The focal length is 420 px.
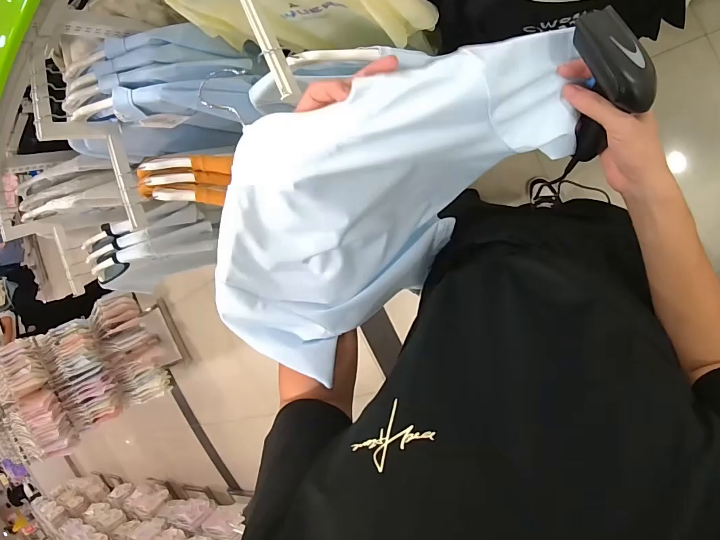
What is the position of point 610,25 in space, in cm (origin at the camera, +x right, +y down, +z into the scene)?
(21.0, -20.9, 26.3)

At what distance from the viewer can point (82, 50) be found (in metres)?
0.73

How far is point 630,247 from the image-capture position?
0.41 m

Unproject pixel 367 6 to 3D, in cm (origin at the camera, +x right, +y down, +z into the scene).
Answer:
(0.3, -37.0, 50.4)

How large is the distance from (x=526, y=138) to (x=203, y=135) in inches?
28.66

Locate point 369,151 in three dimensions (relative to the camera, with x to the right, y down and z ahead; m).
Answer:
(0.007, -0.099, 0.342)

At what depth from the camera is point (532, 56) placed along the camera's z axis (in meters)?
0.31

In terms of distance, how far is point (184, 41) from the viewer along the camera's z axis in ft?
2.19

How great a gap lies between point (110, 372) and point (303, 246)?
211.9cm

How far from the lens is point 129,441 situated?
3.85 m

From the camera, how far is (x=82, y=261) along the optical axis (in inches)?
39.14

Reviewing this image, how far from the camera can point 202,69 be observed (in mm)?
707

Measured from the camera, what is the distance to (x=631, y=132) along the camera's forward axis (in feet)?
0.97

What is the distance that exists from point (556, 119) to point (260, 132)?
0.922 ft

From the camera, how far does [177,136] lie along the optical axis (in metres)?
0.88

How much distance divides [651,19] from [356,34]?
0.57 m

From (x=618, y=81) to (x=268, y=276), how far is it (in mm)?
372
